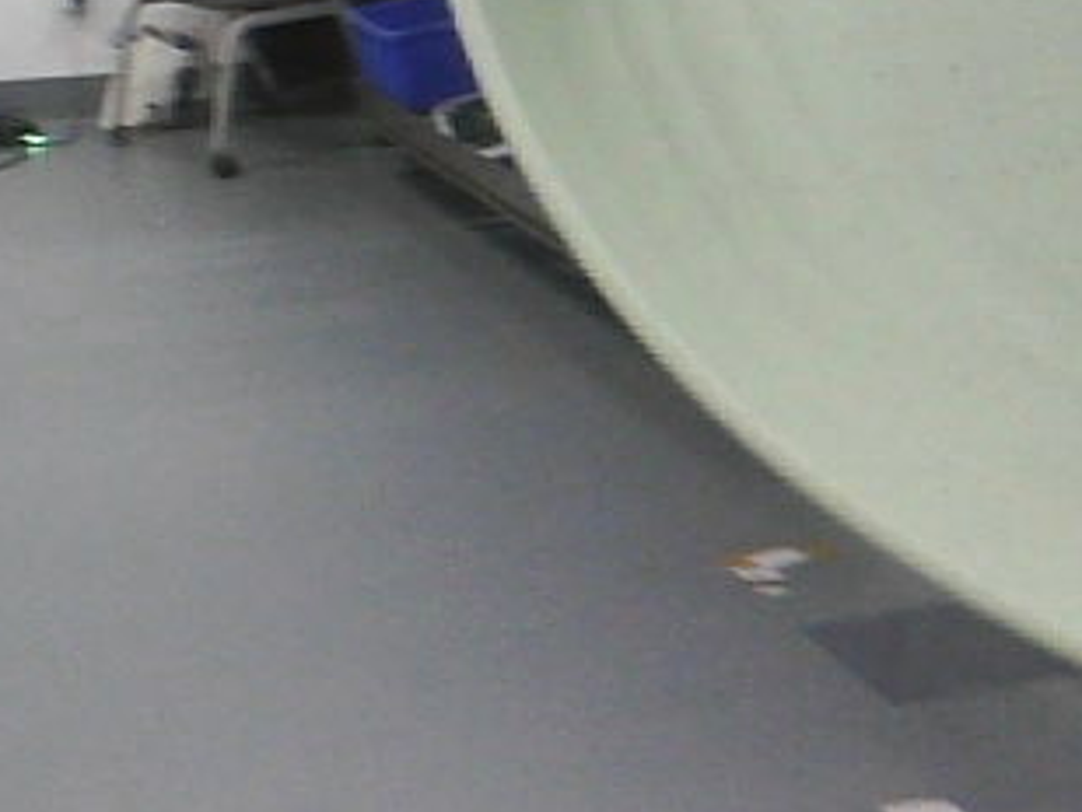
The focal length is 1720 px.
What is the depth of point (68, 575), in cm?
212.0
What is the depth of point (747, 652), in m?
1.893
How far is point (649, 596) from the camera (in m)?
1.980
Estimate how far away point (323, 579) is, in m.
2.091
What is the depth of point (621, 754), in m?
1.722
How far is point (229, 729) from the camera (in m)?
1.817
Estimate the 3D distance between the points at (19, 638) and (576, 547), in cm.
69.9
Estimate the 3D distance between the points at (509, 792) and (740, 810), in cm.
21.9
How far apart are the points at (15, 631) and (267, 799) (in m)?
0.426
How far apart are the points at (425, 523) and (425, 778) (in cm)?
63.3
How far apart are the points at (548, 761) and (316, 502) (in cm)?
71.6
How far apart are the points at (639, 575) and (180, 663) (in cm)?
56.0
